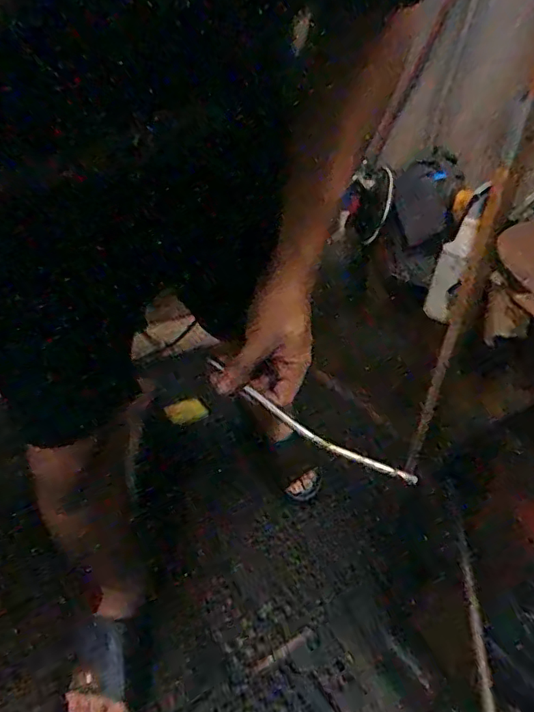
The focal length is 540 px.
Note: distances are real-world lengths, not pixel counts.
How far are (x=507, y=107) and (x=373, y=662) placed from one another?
3.449ft

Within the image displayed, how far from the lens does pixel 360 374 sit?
1229mm

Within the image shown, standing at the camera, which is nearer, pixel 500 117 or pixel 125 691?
pixel 125 691

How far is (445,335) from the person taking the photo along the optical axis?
3.758 feet

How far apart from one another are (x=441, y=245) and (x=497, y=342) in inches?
9.47

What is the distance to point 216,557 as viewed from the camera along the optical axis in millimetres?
1013

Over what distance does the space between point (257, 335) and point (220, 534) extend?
0.688 m

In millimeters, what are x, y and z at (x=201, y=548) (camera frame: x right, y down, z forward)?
(-125, 364, 1016)

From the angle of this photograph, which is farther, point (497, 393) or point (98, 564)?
point (497, 393)

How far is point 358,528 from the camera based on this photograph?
107.5 centimetres

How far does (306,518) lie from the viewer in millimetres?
1099

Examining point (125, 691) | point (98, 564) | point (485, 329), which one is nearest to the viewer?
point (125, 691)

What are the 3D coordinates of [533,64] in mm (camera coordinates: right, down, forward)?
(501, -548, 1008)

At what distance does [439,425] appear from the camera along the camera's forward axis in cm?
112.2

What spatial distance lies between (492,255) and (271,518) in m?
0.698

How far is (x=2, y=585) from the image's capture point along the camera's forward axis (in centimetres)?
82.7

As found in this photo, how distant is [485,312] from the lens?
1099mm

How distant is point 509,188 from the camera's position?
1.066 metres

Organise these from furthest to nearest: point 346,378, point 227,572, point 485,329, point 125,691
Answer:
1. point 346,378
2. point 485,329
3. point 227,572
4. point 125,691

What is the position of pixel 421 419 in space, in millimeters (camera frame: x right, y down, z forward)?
(329, 134, 1140)

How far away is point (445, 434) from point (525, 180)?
52.8cm

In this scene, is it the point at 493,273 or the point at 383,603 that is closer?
the point at 383,603

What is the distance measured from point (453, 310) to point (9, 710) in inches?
41.76
